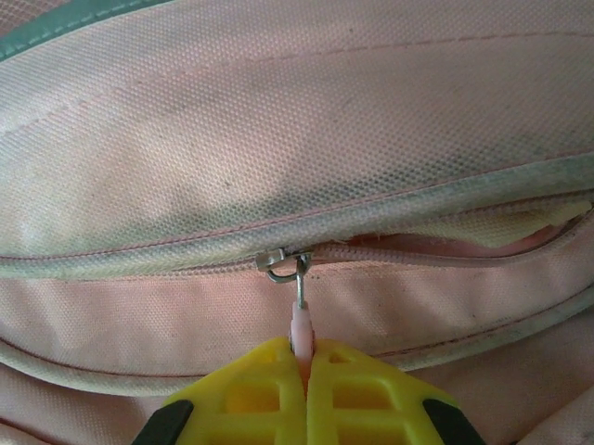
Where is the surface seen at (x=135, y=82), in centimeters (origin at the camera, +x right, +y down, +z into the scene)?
(-3.4, -3.0, 7.7)

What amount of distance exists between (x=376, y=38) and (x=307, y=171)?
3.1 centimetres

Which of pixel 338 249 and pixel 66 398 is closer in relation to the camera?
pixel 338 249

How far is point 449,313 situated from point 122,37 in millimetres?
108

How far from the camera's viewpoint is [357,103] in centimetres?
7.3

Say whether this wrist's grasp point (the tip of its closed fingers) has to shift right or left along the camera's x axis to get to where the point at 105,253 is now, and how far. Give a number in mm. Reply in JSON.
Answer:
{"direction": "left", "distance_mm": 43}

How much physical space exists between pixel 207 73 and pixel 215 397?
0.06m

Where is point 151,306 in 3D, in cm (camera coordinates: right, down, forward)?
(-4.0, 2.2, 10.1)

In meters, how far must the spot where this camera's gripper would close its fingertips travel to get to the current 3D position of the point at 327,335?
0.01

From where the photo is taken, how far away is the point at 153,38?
77mm

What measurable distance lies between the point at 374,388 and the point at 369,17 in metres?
0.07

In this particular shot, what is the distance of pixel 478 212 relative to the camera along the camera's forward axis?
0.08 m

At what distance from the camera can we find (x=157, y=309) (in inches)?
3.98

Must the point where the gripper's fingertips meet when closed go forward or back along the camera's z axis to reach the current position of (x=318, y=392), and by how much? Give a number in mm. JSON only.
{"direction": "back", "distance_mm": 28}

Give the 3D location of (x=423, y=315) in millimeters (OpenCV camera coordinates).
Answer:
(36, 26, 105)

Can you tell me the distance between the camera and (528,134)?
0.229 feet

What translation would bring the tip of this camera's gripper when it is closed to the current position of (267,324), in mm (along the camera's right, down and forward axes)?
(-10, -7, 10)

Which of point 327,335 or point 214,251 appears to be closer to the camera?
point 214,251

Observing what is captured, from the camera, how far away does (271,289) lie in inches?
3.99

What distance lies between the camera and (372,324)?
10.5cm

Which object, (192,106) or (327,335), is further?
(327,335)

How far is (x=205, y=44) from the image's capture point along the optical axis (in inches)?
2.94

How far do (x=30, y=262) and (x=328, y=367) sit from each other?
0.231 feet

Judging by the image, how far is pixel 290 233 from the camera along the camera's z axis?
0.238 feet

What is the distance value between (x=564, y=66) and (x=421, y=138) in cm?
3.3
